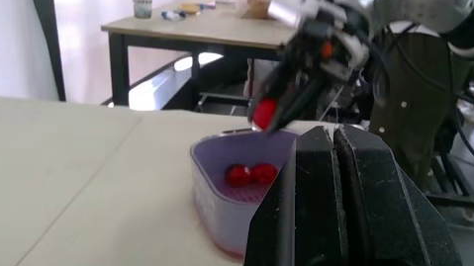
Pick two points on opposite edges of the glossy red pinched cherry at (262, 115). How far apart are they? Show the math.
Actual size ≈ 2.7 cm
Edge pixels: (258, 126), (269, 99)
Size in the image = √((269 - 258)² + (126 - 99)²) = 29 px
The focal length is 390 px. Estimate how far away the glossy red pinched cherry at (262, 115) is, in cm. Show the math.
Depth = focal length · actual size / size in the image = 390 · 2.7 / 29 = 36.3 cm
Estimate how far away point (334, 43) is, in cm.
30.8
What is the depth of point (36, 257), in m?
0.358
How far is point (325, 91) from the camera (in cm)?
32.4
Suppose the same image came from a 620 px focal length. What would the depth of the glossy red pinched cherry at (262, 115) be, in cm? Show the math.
Depth = focal length · actual size / size in the image = 620 · 2.7 / 29 = 57.7 cm
